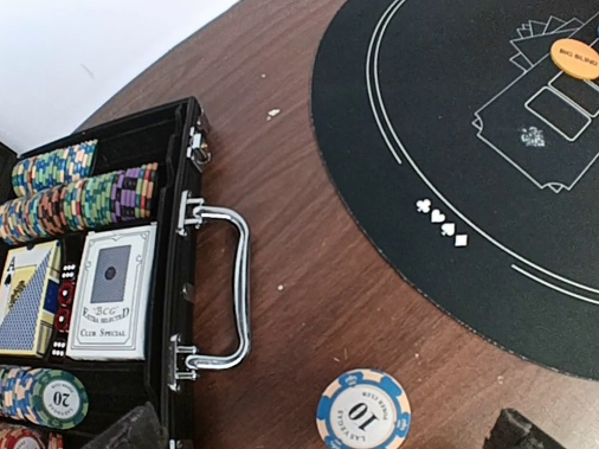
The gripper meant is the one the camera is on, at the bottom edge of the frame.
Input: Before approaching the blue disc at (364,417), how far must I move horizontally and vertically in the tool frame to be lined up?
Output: Right by 1.6cm, then down by 4.8cm.
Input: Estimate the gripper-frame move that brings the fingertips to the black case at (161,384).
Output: Left by 8.8cm, then down by 6.9cm, then forward by 7.9cm.
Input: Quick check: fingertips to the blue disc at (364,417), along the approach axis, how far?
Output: Approx. 4.6cm.
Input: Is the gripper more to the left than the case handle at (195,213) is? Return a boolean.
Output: False
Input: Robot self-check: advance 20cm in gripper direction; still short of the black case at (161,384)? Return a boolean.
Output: False
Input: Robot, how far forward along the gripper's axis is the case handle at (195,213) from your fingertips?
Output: Approx. 16.5cm.
